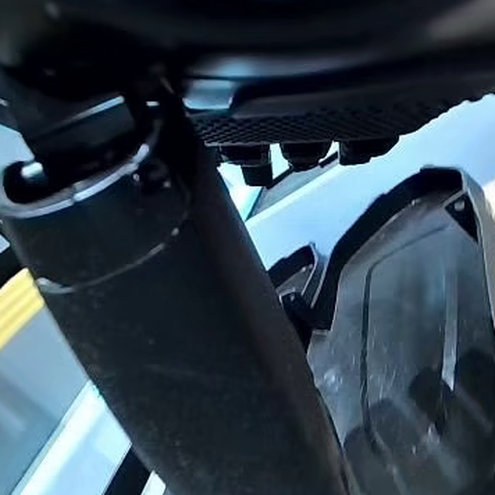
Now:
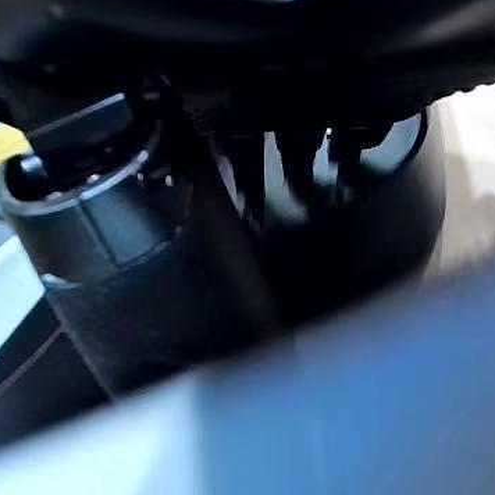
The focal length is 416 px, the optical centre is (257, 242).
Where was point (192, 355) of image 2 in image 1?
moved
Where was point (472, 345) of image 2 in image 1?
out of view
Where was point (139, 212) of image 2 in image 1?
moved
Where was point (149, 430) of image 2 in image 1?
out of view
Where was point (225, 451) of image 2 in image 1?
out of view
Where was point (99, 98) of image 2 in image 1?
on the gripper
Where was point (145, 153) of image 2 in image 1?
moved
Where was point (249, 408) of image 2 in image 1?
out of view
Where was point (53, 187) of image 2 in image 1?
on the gripper
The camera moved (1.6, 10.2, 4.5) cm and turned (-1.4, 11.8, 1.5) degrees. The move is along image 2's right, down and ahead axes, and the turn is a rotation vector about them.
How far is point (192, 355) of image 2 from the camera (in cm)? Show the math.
In image 1: it moved, so can't triangulate
Depth ~ 7.7 cm
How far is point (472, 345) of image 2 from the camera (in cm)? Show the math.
In image 1: out of view, so can't triangulate
Depth ~ 10.0 cm
